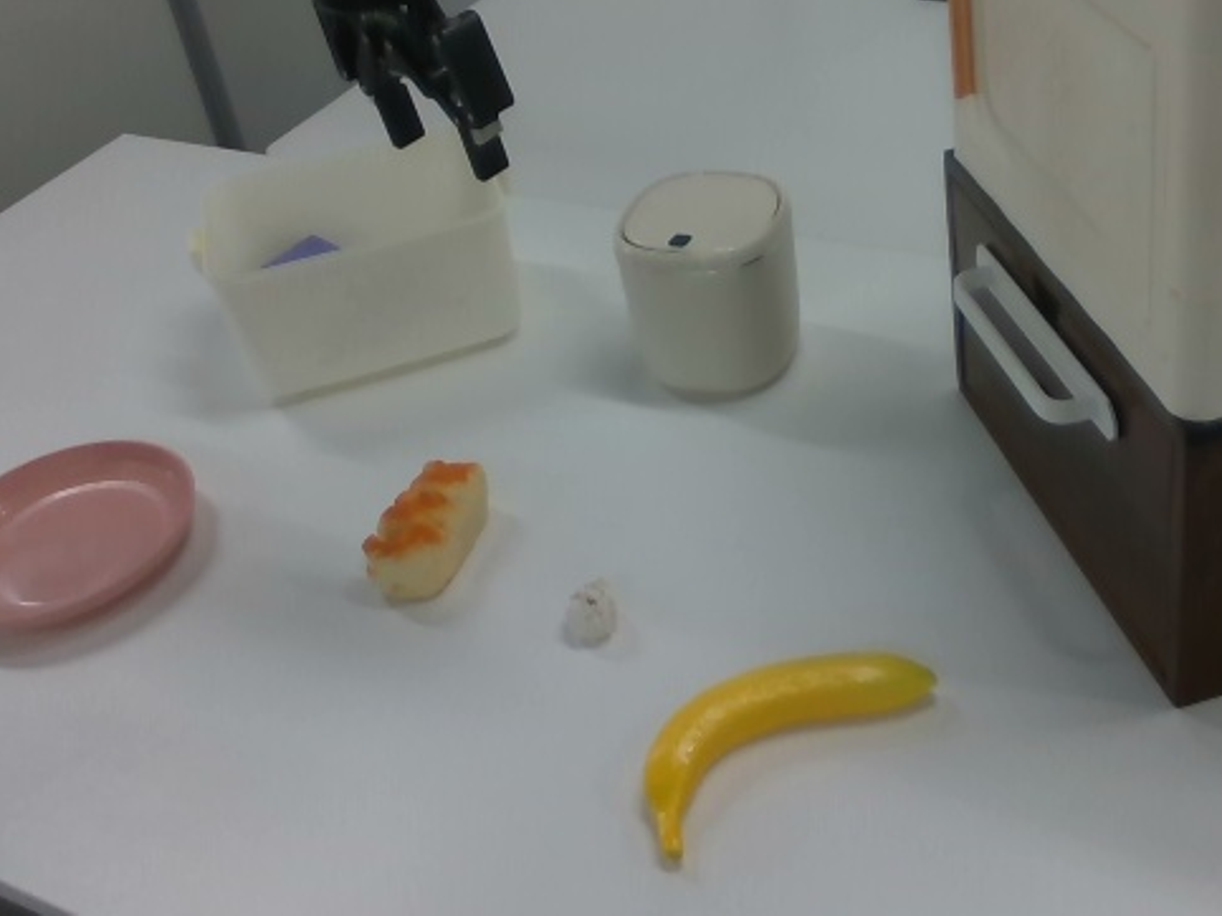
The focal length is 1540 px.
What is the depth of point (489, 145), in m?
0.89
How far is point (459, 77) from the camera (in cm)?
84.8
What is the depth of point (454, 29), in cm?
84.0
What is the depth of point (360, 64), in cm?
91.9
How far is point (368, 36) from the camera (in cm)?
88.9
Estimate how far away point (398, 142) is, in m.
0.96
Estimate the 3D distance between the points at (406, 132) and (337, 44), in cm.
6.8
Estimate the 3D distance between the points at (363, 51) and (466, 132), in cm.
8.5
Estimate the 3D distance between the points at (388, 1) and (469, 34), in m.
0.05
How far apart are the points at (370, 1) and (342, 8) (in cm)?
1.8
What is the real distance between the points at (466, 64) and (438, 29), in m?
0.03
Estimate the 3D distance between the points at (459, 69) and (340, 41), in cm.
13.0
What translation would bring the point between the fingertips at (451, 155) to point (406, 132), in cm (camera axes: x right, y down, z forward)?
-3.3, -1.7, 2.4
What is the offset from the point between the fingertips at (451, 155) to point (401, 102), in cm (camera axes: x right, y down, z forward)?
-3.4, -3.5, 1.6
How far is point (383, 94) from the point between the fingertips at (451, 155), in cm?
5.8
